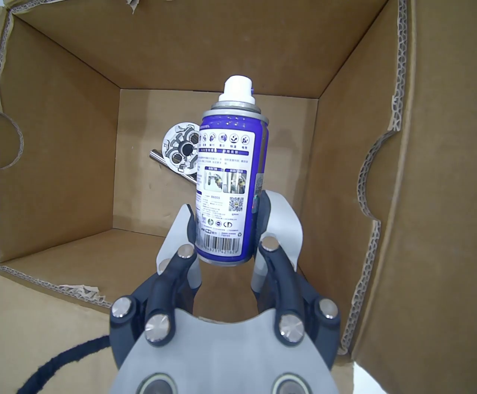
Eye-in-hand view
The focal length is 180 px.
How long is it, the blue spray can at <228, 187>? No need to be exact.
111 mm

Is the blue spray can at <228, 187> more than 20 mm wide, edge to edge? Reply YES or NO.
YES

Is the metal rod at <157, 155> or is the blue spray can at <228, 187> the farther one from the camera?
the metal rod

